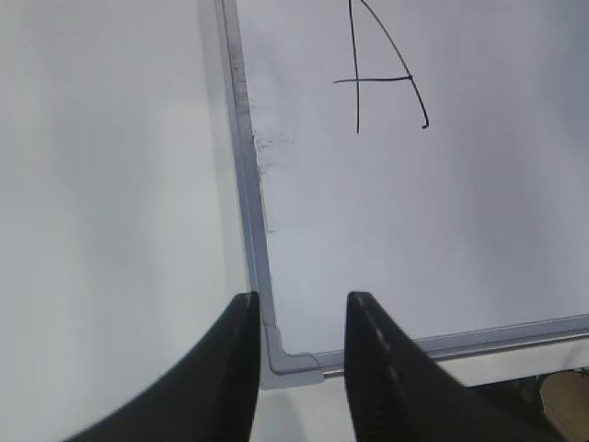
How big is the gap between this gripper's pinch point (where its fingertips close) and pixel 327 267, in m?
0.238

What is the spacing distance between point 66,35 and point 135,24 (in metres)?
0.057

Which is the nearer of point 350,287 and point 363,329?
point 363,329

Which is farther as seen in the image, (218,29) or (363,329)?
(218,29)

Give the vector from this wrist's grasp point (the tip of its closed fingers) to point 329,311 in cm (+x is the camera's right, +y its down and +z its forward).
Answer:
(2.5, 4.6, 22.9)

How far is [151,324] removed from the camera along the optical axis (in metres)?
0.339

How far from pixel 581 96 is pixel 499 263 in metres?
0.173

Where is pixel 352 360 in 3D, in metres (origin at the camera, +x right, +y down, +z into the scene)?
(0.013, 0.036, 0.106)

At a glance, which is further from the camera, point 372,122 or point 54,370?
point 372,122

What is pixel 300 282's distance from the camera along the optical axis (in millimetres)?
352

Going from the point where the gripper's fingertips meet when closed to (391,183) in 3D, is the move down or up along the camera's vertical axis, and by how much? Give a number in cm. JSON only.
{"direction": "up", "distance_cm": 5.4}

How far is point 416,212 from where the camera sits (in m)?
0.371

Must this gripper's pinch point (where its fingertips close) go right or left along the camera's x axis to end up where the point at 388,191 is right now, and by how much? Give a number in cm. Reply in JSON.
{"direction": "right", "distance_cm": 7.5}

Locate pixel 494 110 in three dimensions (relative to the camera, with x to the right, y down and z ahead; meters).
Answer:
(0.173, -0.082, 0.395)

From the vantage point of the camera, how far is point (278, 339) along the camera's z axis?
1.119 feet

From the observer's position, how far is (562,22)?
0.418 meters

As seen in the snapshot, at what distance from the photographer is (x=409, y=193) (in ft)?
1.226

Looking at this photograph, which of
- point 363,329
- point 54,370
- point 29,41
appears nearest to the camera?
point 363,329

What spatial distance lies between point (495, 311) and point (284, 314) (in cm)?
16.5

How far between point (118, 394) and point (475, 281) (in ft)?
0.926

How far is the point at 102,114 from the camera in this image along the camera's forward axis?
371 mm

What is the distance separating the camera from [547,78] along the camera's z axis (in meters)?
0.405

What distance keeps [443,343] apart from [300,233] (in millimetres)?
137

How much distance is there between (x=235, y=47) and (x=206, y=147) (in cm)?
9.3

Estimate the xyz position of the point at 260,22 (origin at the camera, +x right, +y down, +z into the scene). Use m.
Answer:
(-0.029, -0.160, 0.397)

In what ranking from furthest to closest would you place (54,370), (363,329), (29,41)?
1. (29,41)
2. (54,370)
3. (363,329)

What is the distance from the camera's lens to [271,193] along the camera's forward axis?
366mm
